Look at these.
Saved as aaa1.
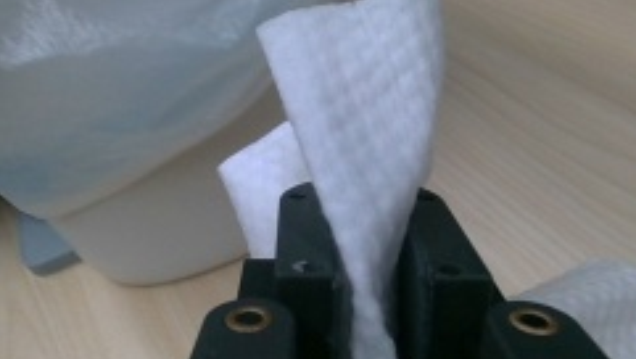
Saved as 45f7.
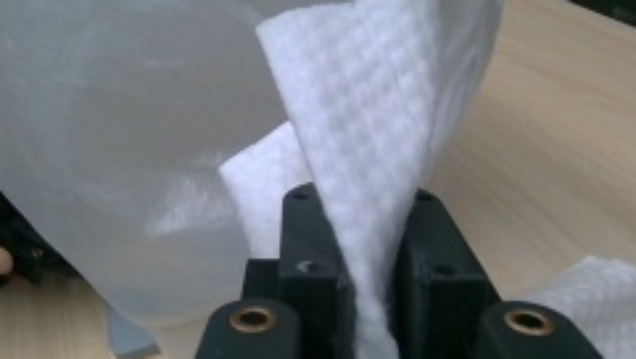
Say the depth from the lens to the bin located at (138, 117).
18.1 cm
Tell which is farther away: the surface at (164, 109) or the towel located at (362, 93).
The surface at (164, 109)
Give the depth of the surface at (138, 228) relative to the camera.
20.2 cm
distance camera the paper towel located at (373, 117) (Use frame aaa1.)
9.2 cm
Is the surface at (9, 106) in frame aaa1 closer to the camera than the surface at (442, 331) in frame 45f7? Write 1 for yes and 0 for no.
0
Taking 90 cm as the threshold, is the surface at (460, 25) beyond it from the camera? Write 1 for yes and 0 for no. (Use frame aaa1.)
0
